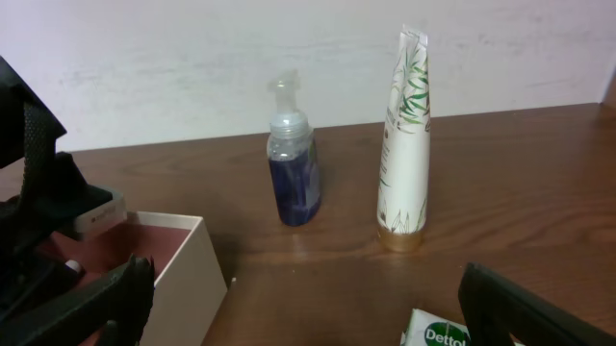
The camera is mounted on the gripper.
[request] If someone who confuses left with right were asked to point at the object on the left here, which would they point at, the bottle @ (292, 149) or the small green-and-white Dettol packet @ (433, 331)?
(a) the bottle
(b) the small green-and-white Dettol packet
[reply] (b)
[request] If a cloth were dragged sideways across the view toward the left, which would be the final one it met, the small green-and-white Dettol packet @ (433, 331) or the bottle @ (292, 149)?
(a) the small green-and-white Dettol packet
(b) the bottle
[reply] (b)
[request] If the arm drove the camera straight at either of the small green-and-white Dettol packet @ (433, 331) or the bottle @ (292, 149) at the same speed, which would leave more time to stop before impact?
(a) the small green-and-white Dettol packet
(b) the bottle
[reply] (b)
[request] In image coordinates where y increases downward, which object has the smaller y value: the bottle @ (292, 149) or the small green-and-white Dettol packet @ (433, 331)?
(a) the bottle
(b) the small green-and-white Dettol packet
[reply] (a)
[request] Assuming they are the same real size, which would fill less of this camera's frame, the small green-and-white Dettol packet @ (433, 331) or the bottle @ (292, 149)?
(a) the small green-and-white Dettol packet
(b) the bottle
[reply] (b)
